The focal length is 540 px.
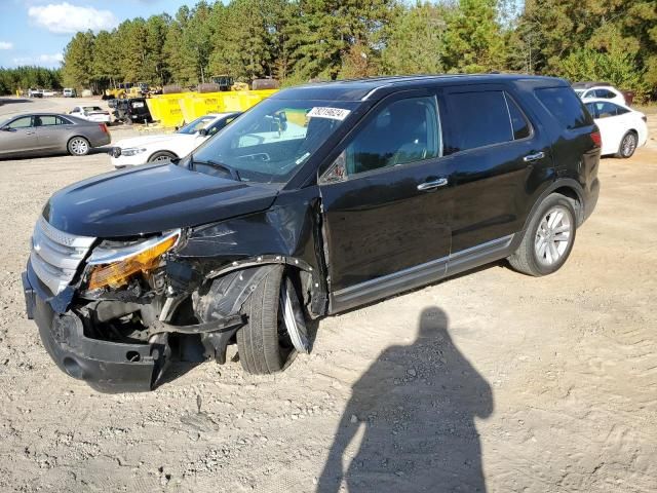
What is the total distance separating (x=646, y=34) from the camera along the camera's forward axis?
3166 centimetres

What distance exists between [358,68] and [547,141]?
36.8 metres

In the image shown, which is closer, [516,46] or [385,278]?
[385,278]

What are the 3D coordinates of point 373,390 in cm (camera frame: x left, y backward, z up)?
(-28, -340, -91)

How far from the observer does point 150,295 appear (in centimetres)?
296

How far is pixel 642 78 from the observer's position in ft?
102

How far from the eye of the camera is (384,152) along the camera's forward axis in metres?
3.78

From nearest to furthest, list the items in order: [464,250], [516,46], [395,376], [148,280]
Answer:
[148,280], [395,376], [464,250], [516,46]

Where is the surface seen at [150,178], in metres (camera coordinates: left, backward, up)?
(1.26, -3.80, 0.48)

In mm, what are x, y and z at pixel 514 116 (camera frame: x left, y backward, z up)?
(-1601, -4613, 1116)

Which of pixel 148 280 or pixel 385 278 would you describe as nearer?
pixel 148 280

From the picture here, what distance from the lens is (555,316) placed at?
437 cm

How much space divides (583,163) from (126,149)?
29.6ft

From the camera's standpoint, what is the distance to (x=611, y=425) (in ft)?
9.93

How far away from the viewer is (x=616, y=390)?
335cm

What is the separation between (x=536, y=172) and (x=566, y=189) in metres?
0.64

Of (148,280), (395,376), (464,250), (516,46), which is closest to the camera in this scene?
(148,280)

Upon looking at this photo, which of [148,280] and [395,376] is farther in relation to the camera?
[395,376]

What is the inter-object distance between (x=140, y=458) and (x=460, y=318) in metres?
2.60

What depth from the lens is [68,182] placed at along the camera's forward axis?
38.2 feet

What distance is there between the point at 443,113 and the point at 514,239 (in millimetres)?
1384

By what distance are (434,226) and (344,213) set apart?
33.9 inches

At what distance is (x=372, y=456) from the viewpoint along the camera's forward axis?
2820mm
